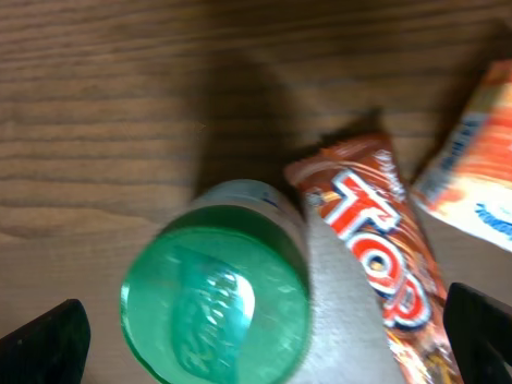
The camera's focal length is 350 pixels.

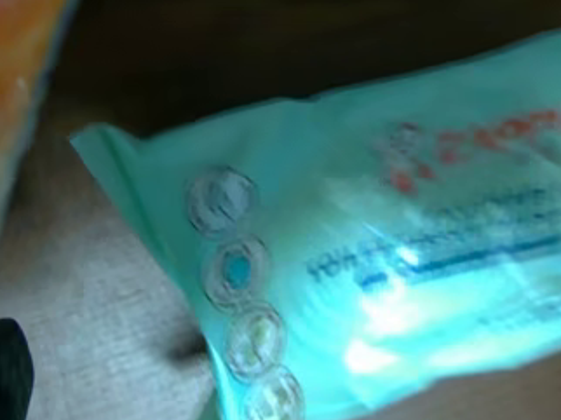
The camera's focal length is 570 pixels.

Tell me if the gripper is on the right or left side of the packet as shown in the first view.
left
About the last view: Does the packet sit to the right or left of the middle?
right
